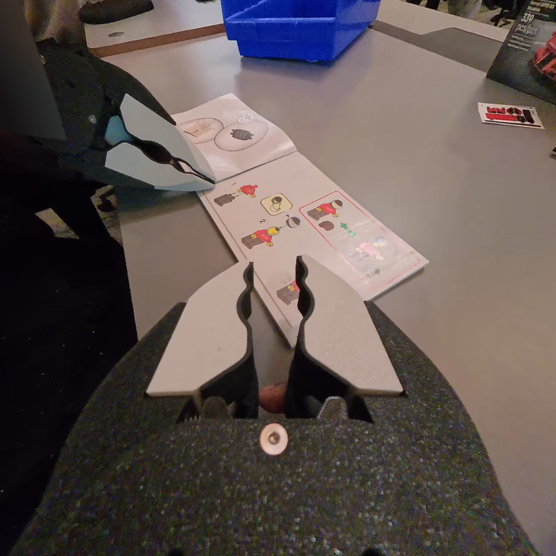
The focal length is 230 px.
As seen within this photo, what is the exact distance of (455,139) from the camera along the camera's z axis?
0.28 m

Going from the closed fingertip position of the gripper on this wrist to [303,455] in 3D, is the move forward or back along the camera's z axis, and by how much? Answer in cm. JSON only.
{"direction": "back", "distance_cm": 9.7}

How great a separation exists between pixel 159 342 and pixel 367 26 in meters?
0.70

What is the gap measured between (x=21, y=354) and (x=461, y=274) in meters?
0.34

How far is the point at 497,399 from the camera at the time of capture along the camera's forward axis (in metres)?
0.14

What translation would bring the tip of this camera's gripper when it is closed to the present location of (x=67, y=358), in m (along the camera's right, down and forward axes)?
(-0.173, 0.076, 0.049)

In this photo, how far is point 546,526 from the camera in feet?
0.36

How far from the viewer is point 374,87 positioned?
1.165 ft

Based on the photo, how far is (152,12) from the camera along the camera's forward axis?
2.042ft

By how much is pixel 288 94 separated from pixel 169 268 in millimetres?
333

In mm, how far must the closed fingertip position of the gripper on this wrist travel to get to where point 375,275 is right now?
86

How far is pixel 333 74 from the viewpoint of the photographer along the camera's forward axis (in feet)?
1.27

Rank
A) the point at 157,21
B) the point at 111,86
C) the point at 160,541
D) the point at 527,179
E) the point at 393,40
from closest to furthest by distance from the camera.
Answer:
the point at 160,541 → the point at 111,86 → the point at 527,179 → the point at 393,40 → the point at 157,21

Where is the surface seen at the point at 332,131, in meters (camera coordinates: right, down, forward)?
(0.069, -0.186, 0.297)

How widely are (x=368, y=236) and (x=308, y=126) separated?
0.645 ft

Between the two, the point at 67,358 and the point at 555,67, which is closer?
the point at 67,358

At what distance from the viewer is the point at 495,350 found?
5.94 inches

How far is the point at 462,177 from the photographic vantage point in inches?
9.44

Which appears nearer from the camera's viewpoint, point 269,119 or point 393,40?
point 269,119

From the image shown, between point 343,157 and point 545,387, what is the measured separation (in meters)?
0.26

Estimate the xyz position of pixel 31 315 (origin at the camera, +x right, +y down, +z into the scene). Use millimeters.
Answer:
(-199, 30, 189)

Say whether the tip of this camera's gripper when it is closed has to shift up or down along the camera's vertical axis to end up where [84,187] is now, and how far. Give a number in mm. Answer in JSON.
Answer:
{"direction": "up", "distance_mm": 111}

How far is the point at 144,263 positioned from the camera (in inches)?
7.97

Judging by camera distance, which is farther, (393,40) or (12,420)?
(393,40)

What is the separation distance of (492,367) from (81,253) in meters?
0.39

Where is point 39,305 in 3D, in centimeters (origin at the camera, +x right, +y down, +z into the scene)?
(-20.2, 2.3, 19.8)

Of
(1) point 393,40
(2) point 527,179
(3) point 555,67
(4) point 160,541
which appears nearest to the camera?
(4) point 160,541
